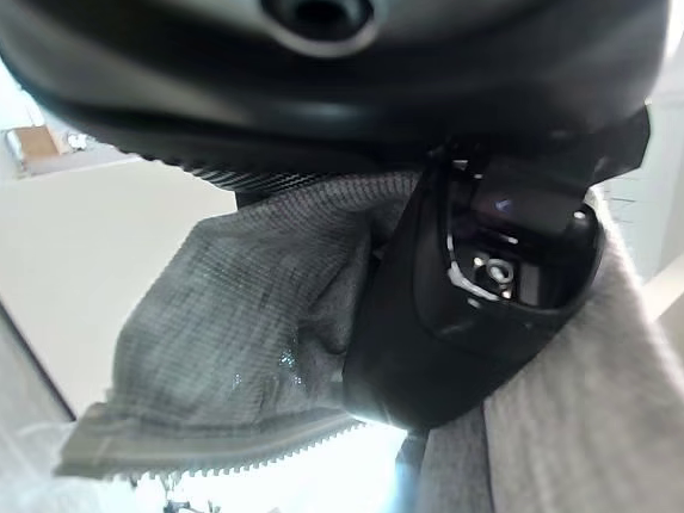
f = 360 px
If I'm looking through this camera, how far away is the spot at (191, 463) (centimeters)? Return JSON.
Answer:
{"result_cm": 8.4}
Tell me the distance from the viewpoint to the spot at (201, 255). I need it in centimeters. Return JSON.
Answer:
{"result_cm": 7.7}
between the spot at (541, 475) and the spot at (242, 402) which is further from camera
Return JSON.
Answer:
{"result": "spot at (242, 402)"}
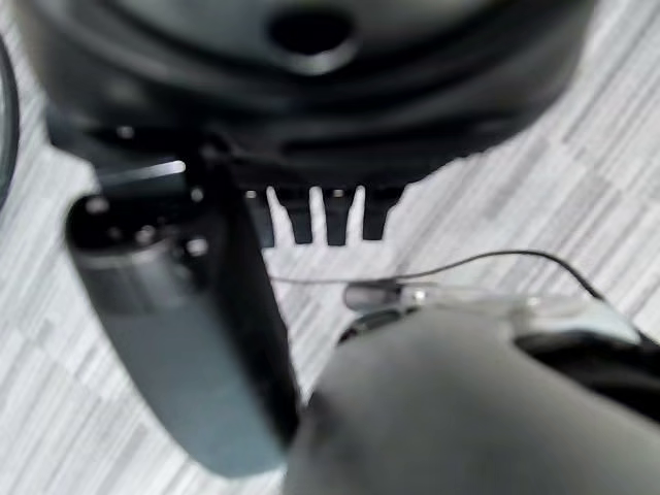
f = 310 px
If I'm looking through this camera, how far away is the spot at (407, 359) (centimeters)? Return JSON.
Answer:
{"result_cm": 8.7}
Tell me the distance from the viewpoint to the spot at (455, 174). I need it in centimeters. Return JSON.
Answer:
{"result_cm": 62.2}
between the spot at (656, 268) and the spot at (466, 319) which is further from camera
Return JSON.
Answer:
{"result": "spot at (656, 268)"}
